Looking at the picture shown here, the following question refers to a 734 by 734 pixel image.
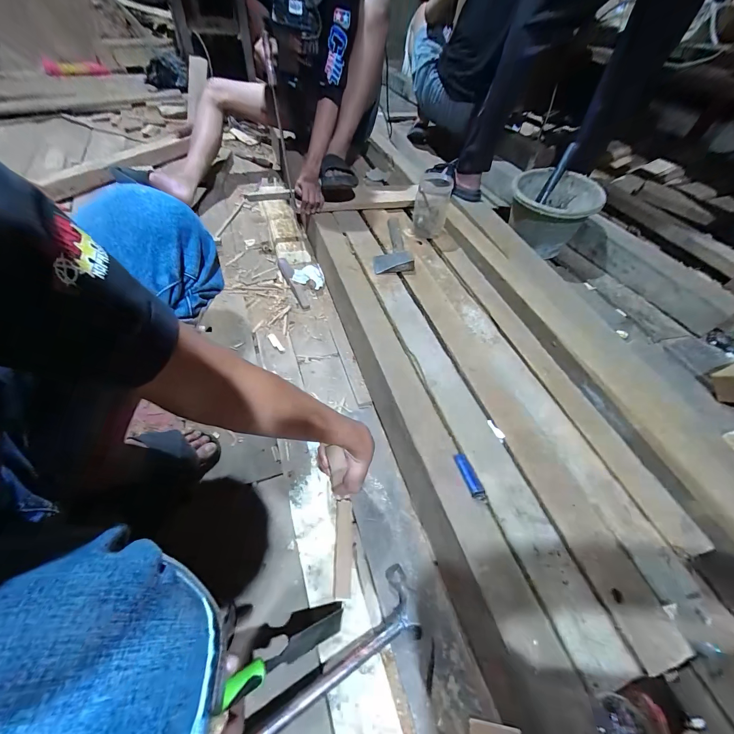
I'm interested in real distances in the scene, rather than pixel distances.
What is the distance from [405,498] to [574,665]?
1.008ft

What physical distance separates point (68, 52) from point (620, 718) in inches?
124.19

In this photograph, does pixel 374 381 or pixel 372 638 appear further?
pixel 374 381

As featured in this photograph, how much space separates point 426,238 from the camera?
968mm

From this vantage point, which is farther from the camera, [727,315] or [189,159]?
[189,159]

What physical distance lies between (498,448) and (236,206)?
1243 mm

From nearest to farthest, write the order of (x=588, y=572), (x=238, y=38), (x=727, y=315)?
(x=588, y=572) < (x=727, y=315) < (x=238, y=38)

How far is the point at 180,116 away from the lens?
5.550 ft

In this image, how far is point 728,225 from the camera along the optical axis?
3.613 feet

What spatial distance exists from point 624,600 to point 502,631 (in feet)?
0.583

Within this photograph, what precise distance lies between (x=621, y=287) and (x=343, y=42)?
113.1cm

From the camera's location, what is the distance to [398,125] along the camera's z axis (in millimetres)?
2001

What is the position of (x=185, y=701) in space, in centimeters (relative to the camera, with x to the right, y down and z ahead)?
(-8.6, 15.8, 14.8)

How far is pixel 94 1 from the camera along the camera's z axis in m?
1.696

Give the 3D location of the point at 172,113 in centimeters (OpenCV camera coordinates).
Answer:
(-104.8, -136.3, 168.6)

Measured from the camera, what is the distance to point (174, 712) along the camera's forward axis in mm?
143

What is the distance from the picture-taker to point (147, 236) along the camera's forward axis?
1.107ft

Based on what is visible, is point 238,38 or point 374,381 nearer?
point 374,381

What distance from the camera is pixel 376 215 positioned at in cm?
101.1

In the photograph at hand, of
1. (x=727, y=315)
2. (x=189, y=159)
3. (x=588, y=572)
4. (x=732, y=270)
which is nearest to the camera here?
(x=588, y=572)

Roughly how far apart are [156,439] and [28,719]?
0.570 metres

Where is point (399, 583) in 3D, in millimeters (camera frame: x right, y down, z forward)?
(53, 349, 506)

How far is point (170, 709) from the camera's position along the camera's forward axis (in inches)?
5.57
